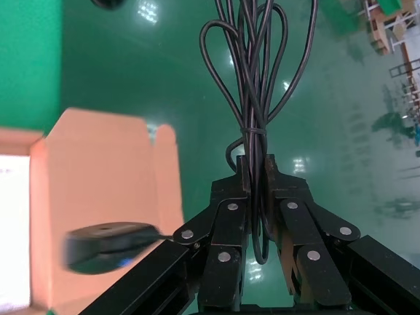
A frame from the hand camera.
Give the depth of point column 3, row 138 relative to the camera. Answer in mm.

Roughly 462 mm.

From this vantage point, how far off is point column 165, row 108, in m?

Roughly 0.715 m.

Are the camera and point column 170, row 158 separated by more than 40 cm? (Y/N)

Y.

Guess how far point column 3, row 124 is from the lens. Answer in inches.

Roughly 19.0 in.

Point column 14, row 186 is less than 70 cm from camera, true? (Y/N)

Y.

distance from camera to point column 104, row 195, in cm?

Roughly 48.6 cm.

